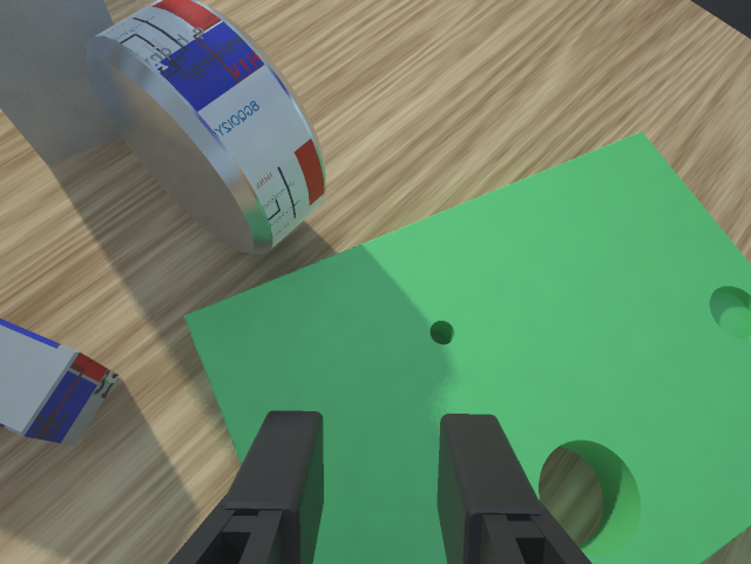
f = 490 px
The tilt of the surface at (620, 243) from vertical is 90 degrees.
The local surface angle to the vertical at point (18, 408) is 90 degrees.
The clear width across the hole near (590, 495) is 3.5 centimetres.
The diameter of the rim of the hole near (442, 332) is 0.9 centimetres.
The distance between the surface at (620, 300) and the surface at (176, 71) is 17.1 centimetres.
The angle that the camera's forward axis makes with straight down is 24 degrees.
